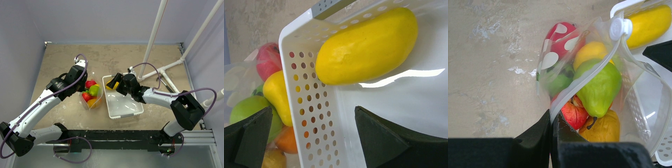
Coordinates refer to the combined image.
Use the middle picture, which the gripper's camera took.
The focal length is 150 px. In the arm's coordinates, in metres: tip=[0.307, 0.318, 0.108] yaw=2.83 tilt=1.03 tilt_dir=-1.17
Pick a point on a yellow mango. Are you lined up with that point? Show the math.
Yellow mango: pixel (367, 47)
Spot straight below the gripper: (361, 100)
Gap right in the picture ≈ 0.030 m
Gap up in the picture ≈ 0.064 m
Picture right, in the arm's axes = (cos(yaw), sin(yaw)) = (cos(2.83), sin(2.83)) = (-0.952, 0.307)
Picture up, in the arm's axes = (-sin(yaw), cos(yaw)) = (-0.307, -0.952)
Move = gap right · picture right + gap up · picture up = 0.030 · (-0.952, 0.307) + 0.064 · (-0.307, -0.952) = (-0.048, -0.052) m
New position = tip + move = (0.307, 0.318) + (-0.048, -0.052) = (0.259, 0.266) m
Distance to move = √((-0.048)² + (-0.052)²) = 0.071 m
Lined up (within 0.02 m)? 0.071 ≥ 0.02, so no
